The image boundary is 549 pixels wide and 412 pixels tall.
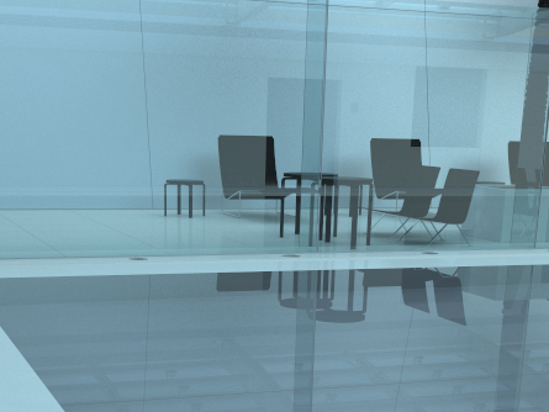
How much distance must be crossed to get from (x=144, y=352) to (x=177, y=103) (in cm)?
502

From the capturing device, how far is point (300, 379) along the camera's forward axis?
6265mm

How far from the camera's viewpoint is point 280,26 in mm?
11900

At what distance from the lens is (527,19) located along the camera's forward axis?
12948 mm

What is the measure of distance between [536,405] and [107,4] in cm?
690

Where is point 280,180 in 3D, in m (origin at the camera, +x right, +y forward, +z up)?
(0.07, 12.03, 0.25)

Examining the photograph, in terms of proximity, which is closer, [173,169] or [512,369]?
[512,369]

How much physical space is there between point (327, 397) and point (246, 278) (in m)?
4.66

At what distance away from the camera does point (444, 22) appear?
12577mm

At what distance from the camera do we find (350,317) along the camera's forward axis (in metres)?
8.41

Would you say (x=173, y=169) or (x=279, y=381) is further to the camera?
(x=173, y=169)

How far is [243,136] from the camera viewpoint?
11.8m

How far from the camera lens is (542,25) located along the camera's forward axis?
513 inches

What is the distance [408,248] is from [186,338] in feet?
18.7

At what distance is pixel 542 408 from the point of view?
5.72 m

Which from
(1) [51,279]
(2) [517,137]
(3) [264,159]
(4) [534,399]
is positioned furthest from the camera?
(2) [517,137]

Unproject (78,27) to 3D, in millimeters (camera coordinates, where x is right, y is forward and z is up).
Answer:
(-1895, 11158, 1653)

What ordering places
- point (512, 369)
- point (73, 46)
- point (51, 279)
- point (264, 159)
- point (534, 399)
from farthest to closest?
1. point (264, 159)
2. point (73, 46)
3. point (51, 279)
4. point (512, 369)
5. point (534, 399)

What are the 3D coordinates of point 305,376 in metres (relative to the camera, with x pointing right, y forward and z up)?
(0.18, 6.33, -0.99)

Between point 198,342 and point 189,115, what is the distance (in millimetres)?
4698

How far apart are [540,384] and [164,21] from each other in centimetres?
643

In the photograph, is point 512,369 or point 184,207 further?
point 184,207

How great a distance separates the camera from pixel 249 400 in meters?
5.74
